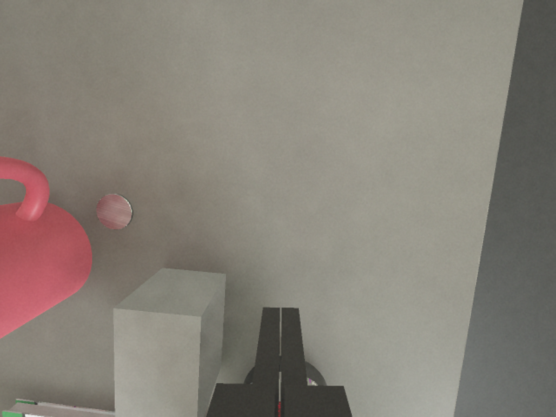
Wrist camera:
What's the distance between the surface at (550, 232) and the block at pixel (168, 344)?
(1) 1.805 m
(2) 3.249 m
(3) 1.003 m
3
Compute the depth of the block at pixel (168, 344) in camera coordinates.
(1) 0.357 m
(2) 0.574 m
(3) 0.222 m
(4) 0.138 m
4
Range to the coin at pixel (115, 211)?
(1) 0.052 m
(2) 0.097 m
(3) 0.181 m
3
Work out how far the surface at (237, 317) is from the camera's viewpoint.
(1) 0.092 m
(2) 0.191 m
2
What is the depth value of the surface at (293, 169)?
(1) 0.097 m
(2) 0.174 m
2
depth from camera for the surface at (488, 225)
(1) 0.373 m
(2) 0.774 m
2
How much distance separates the camera from the surface at (289, 237)?
(1) 0.256 m
(2) 0.091 m
(3) 0.128 m
(4) 0.181 m
4
If you measured from the camera, would the surface at (550, 232) or the surface at (225, 328) be closer?
(1) the surface at (550, 232)
(2) the surface at (225, 328)
2
